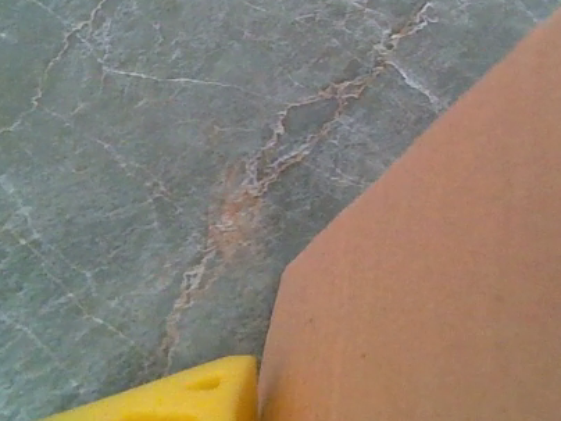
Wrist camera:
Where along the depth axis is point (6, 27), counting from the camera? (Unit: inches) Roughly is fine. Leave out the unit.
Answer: 5
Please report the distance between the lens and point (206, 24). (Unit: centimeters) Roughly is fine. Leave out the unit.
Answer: 13
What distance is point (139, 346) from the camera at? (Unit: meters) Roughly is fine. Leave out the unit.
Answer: 0.11
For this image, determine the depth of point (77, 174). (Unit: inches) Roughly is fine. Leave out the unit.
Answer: 4
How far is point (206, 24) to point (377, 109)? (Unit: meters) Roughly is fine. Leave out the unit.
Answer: 0.05
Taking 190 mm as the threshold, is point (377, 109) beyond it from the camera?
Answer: No.
